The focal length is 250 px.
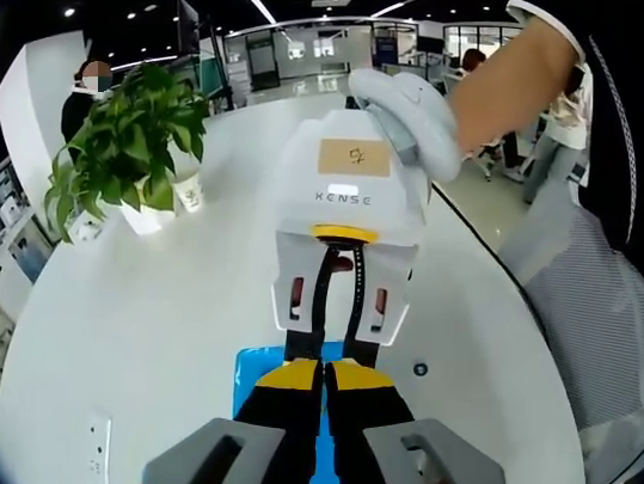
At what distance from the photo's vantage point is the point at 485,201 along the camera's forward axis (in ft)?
5.297

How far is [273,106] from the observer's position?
4.041ft

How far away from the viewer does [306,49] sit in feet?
13.950

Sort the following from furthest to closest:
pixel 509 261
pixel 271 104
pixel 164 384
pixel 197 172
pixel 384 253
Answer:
pixel 271 104 > pixel 197 172 > pixel 509 261 > pixel 164 384 > pixel 384 253

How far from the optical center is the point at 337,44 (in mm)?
4128

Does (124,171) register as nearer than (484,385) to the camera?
No

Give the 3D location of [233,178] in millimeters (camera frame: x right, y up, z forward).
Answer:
(-220, 159, 588)

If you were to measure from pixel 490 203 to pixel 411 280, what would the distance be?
1760 millimetres

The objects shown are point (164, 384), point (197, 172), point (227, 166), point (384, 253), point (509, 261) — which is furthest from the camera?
point (227, 166)

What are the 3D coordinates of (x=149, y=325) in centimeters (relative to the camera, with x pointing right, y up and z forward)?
(-25.1, -12.0, 28.9)

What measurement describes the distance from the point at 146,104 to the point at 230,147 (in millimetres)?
465

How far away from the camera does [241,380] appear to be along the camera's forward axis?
19.2 centimetres

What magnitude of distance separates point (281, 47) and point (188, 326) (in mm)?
5897

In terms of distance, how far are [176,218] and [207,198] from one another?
85 millimetres

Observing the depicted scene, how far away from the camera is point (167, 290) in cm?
33.6

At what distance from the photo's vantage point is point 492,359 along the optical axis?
8.44 inches

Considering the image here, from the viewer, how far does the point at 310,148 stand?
0.300 ft

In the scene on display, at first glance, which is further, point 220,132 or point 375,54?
point 375,54

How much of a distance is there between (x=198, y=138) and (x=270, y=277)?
343 millimetres

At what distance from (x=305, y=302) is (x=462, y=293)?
23.8 cm

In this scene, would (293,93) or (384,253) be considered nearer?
(384,253)

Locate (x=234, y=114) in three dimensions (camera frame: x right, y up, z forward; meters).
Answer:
(-0.503, 0.741, 1.262)

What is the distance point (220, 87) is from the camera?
1.309 meters
